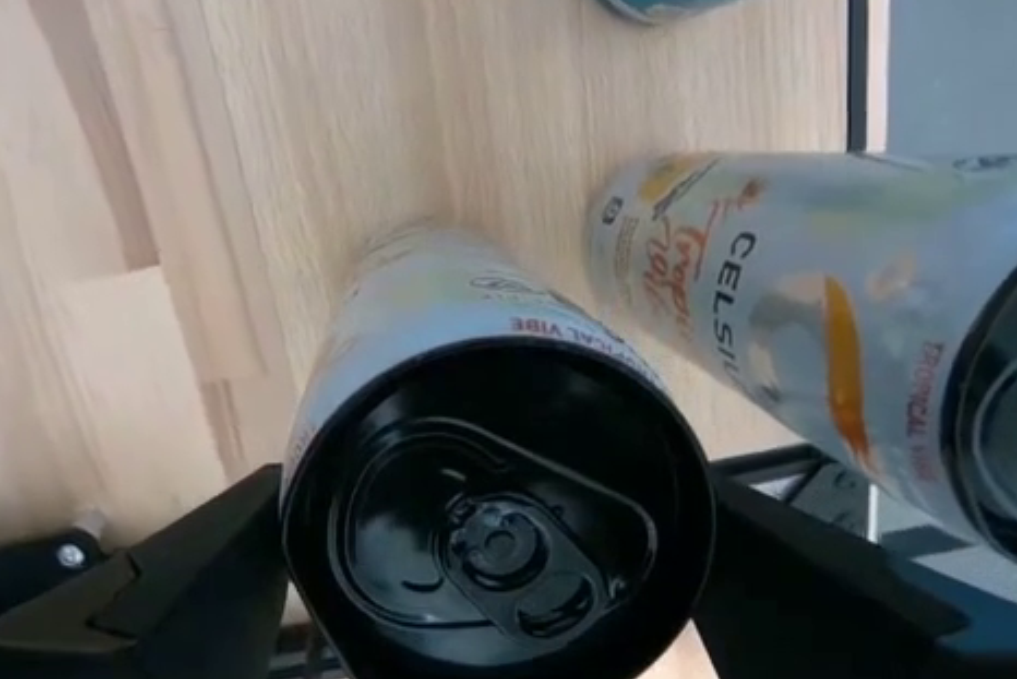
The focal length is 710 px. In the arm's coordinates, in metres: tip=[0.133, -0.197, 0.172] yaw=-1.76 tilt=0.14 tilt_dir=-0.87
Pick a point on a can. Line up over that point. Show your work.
Can: pixel (498, 487)
Spot straight below the gripper: (491, 486)
Error right in the picture ≈ -0.002 m
Error up in the picture ≈ 0.008 m
Picture right, in the arm's axes = (cos(yaw), sin(yaw)) = (cos(-1.76), sin(-1.76)) = (-0.188, -0.982)
Picture up, in the arm's axes = (-sin(yaw), cos(yaw)) = (0.982, -0.188)
Move = error right · picture right + error up · picture up = -0.002 · (-0.188, -0.982) + 0.008 · (0.982, -0.188) = (0.008, 0.000) m
Goal = tip + move = (0.133, -0.197) + (0.008, 0.000) = (0.141, -0.197) m
Distance to move = √(0.008² + 0.000²) = 0.008 m
Lined up before the move (within 0.02 m)? 0.008 < 0.02, so yes
